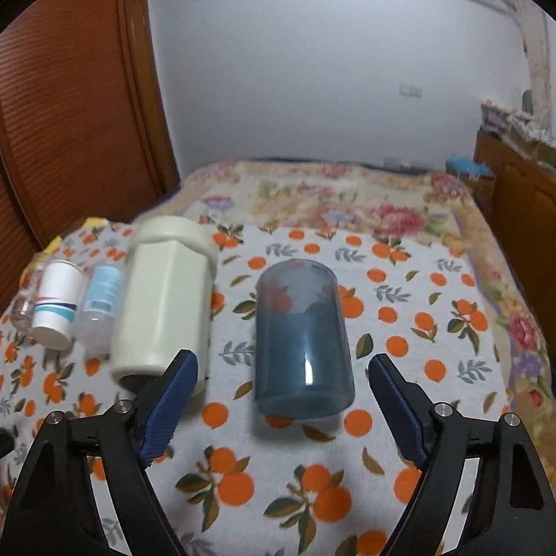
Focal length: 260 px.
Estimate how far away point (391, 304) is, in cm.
23.8
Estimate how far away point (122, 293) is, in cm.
17.7
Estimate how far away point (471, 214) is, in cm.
80.6
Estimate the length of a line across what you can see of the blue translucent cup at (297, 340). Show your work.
Real size: about 5.9 cm
Edge pixels: (255, 340), (347, 340)
Size in pixels = 347 - 255 = 92 px
